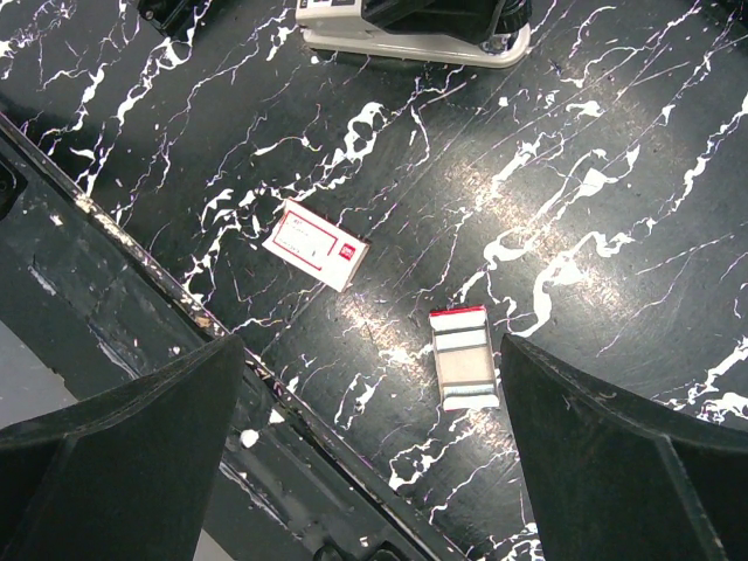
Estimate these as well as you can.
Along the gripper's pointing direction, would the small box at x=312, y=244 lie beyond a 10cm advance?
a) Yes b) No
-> a
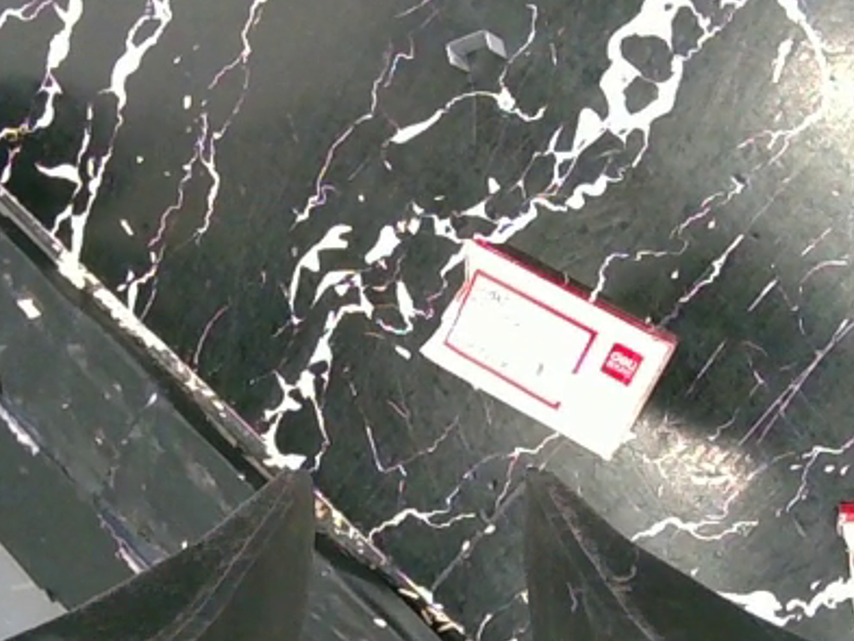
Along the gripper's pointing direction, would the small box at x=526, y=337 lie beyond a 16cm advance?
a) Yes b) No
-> b
